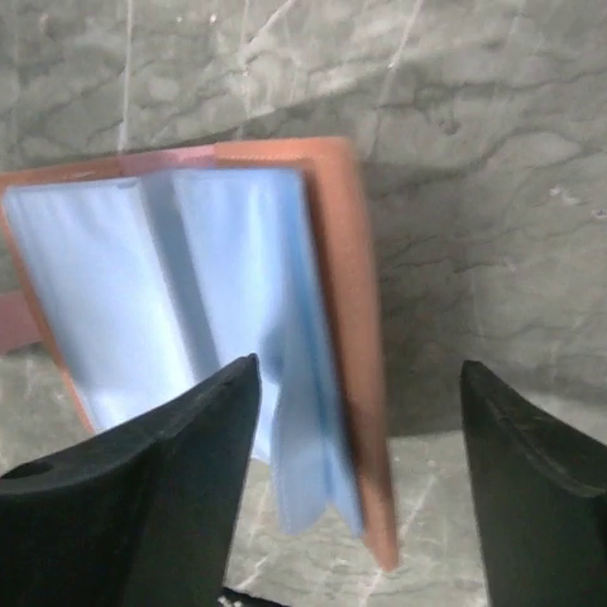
Quick one: lateral offset from the jaws to the wallet, in centimetres? left: 6.8 centimeters
Please estimate how far the wallet lies ahead of the gripper tips along its pointing axis. In centimetres, please. 2.5 centimeters
